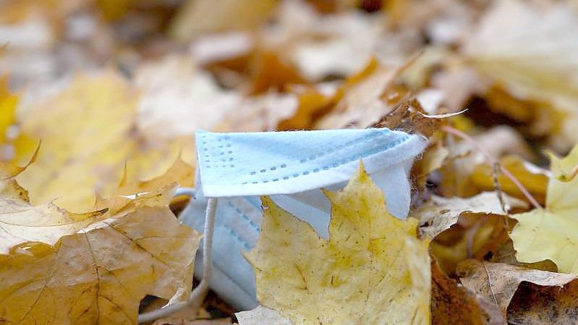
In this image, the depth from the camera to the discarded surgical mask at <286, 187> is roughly 18.5 inches.
